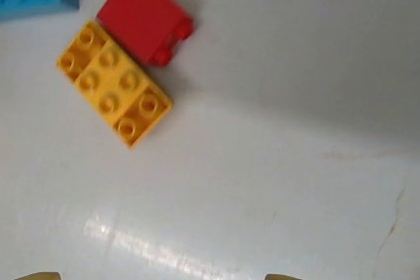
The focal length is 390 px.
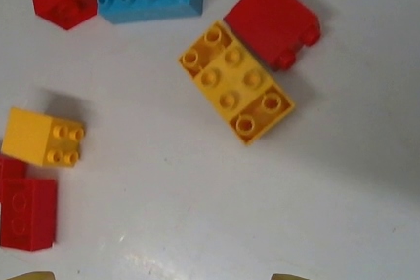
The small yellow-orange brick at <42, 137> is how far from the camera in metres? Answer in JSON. {"result_m": 0.238}
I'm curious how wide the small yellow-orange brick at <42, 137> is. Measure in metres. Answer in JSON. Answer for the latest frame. {"result_m": 0.032}
